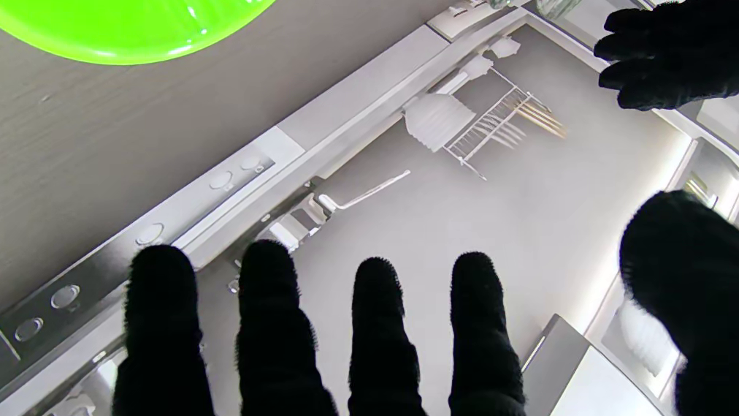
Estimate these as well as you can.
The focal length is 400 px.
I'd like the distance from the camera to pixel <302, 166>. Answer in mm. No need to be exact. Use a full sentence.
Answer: From the viewpoint of this photo, pixel <302, 166> is 533 mm away.
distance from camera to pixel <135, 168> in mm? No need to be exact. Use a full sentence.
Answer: The estimated depth of pixel <135, 168> from the camera is 384 mm.
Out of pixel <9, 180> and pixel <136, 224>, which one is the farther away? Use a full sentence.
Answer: When pixel <9, 180> and pixel <136, 224> are compared by camera distance, the farther is pixel <136, 224>.
